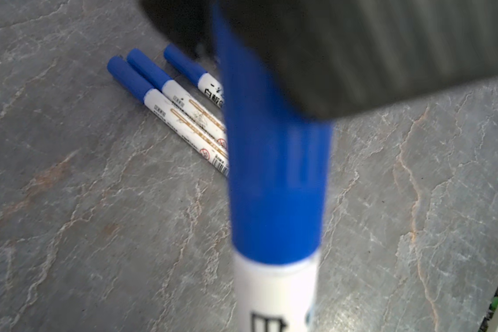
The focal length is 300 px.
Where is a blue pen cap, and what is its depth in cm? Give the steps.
Pixel: (142, 64)
Opposite edges: (129, 52), (164, 83)
Size in pixels = √((164 - 129)² + (83 - 52)²) = 47 px
Actual size ≈ 3.3 cm
Distance = focal length × actual size / size in pixels = 300 × 3.3 / 47 = 21.1 cm
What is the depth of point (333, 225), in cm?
23.2
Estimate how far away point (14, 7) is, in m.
0.215
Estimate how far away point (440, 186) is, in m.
0.274
